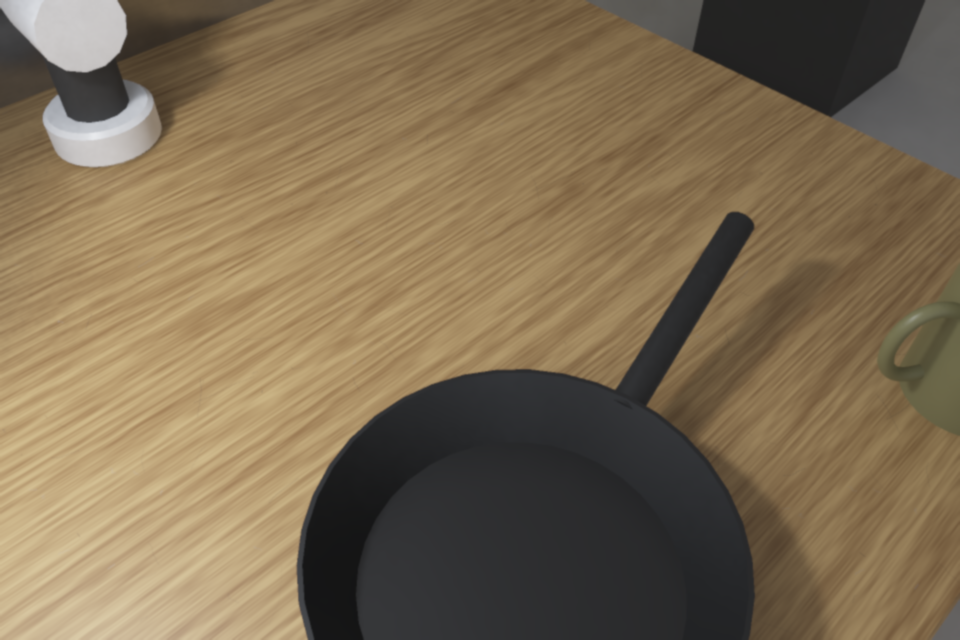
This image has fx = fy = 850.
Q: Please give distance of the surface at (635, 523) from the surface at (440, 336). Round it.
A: Looks like 19 cm.
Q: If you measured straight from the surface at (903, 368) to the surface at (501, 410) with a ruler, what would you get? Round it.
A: roughly 26 cm
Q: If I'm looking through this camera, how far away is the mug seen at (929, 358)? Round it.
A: I'd say 55 cm.
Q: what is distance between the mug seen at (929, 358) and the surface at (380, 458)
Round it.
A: My estimate is 36 cm.
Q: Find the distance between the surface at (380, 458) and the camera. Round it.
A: Close to 51 cm.
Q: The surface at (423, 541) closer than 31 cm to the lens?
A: nope
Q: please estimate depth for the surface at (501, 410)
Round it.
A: It's 54 cm away.
